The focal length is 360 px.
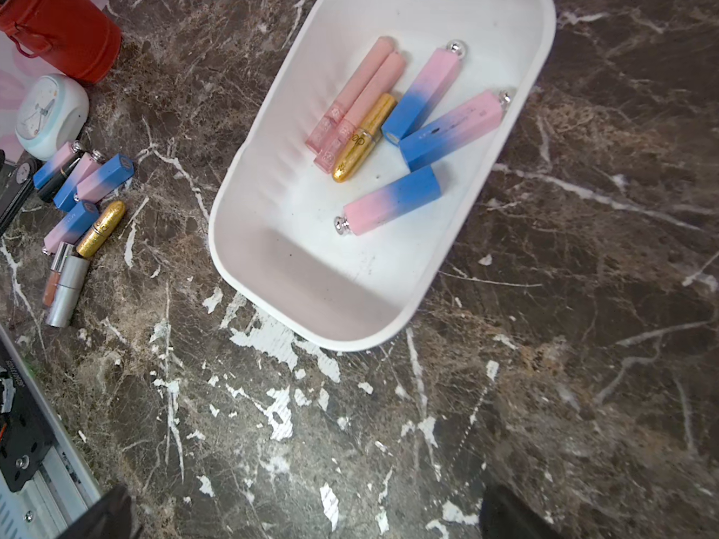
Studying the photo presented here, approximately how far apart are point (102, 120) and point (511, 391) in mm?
515

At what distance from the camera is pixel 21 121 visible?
411 mm

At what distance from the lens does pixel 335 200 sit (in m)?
0.305

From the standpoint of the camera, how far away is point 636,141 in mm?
261

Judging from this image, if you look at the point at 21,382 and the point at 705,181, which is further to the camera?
the point at 21,382

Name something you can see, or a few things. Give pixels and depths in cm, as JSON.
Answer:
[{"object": "storage box", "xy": [296, 265], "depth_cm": 30.4}, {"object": "clock", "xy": [51, 114], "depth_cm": 39.0}]

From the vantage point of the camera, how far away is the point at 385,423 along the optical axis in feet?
0.873

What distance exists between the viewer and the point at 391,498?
0.841 feet

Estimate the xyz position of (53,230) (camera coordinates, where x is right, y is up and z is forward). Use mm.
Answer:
(-358, 42, 375)

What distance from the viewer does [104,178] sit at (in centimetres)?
36.6

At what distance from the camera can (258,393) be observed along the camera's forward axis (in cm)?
29.4

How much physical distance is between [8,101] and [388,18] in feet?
1.906

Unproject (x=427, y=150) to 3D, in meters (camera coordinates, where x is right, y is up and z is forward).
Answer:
(0.046, 0.080, 0.271)

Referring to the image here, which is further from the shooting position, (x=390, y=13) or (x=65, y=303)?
(x=65, y=303)

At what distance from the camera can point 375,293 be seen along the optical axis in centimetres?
28.2

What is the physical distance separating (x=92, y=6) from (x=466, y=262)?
1.692 ft

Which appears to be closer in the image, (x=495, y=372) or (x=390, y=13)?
(x=495, y=372)

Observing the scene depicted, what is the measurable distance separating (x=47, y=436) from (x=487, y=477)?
0.419m
